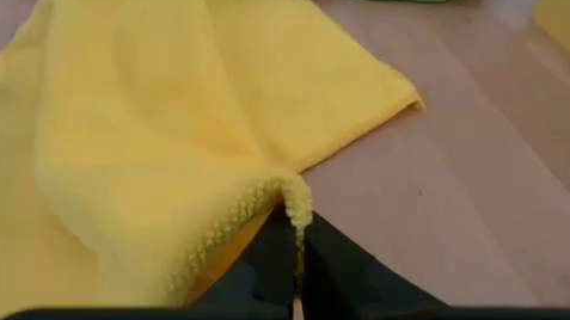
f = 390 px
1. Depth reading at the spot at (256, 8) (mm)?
Estimated at 274 mm.
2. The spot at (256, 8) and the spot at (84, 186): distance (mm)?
Just about 172 mm.
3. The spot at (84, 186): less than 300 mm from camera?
yes
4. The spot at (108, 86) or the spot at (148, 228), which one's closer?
The spot at (148, 228) is the nearer one.
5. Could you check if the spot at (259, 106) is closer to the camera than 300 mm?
yes
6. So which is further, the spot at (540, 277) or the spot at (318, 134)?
My answer is the spot at (318, 134).
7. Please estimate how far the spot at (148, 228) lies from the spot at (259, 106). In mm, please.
That's roughly 103 mm.
